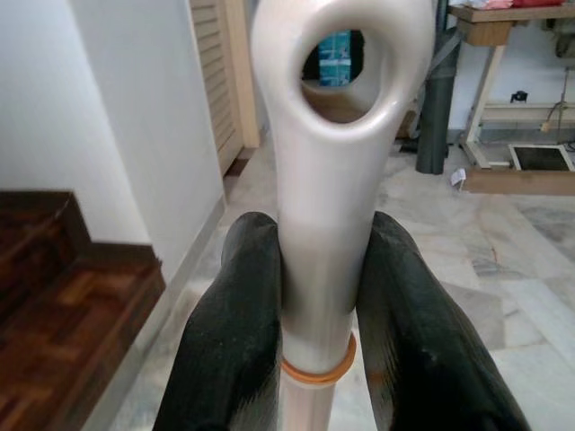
Distance between the surface at 121,162 and the surface at 49,347 please
Give it in cm. No need to be exact.
43 cm.
Along the camera's depth axis, how much farther is the surface at 162,294 than the surface at 134,37, in cm? No need to be exact.
14 cm.
Tell me how far into the scene the surface at 49,347 sits, measured from the camera. Give it in cm. No need to be exact.
78 cm.
How far does the camera sit from the surface at 121,162, in cm? No need to be exact.
85 cm.
Tell me how far into the scene the surface at 145,99 sits, measured from the camera. Give it in cm. No need to be exact.
92 cm.
In this picture, how far from the camera is the surface at 417,77, in cm? No need to be exact.
6 cm.
